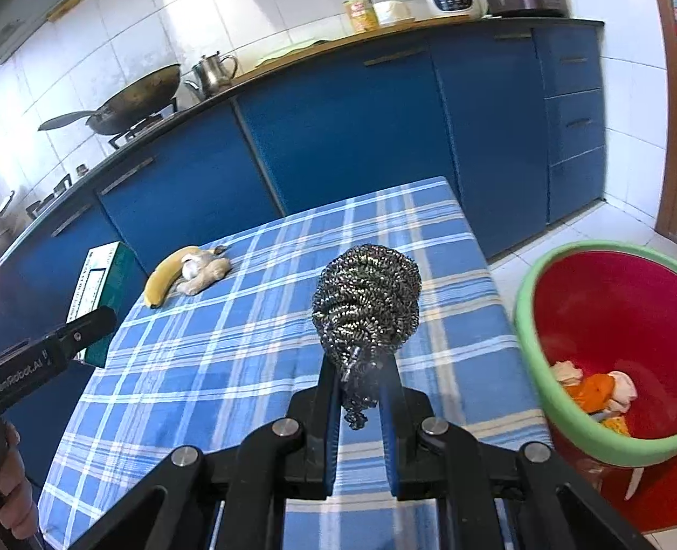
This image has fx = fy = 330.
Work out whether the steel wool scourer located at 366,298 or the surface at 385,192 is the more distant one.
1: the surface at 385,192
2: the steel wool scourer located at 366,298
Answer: 1
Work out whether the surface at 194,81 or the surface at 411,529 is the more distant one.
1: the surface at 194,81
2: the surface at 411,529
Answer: 1
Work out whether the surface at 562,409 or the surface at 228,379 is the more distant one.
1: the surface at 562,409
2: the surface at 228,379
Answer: 2
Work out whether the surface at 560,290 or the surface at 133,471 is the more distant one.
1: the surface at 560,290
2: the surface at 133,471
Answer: 1
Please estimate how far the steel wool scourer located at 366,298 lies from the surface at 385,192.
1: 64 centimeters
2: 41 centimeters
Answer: 2
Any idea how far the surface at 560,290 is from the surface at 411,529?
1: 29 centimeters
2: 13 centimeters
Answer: 1
